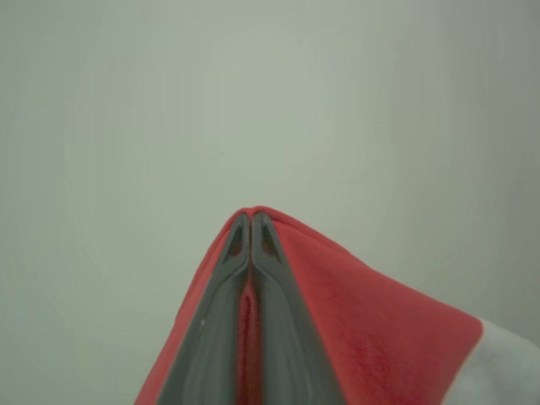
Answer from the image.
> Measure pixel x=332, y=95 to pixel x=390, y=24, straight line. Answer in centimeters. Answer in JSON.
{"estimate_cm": 26.4}
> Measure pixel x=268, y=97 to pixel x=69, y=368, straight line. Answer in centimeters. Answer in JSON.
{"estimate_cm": 58.2}
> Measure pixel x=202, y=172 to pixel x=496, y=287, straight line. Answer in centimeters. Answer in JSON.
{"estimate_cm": 81.4}
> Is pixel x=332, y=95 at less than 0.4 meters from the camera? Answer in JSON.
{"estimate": false}
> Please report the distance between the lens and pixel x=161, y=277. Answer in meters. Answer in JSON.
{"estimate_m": 0.415}
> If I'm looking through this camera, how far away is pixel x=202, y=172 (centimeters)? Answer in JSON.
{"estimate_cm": 50.1}
